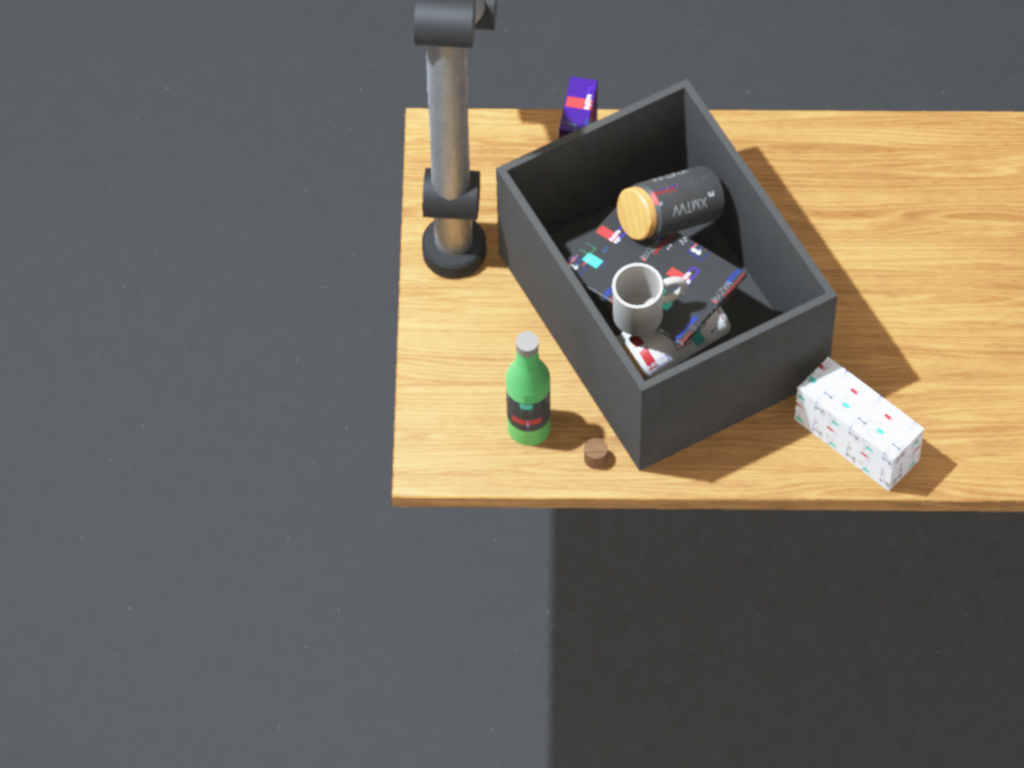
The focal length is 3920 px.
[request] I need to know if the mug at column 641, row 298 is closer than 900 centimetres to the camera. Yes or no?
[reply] Yes
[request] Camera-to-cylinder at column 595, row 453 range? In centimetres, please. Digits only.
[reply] 532
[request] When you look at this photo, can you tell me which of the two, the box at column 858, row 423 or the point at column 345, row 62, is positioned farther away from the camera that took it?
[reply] point at column 345, row 62
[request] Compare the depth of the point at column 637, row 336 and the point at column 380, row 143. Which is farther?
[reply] point at column 380, row 143
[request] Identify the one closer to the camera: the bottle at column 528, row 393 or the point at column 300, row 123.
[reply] bottle at column 528, row 393
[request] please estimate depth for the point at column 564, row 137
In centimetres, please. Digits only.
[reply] 535
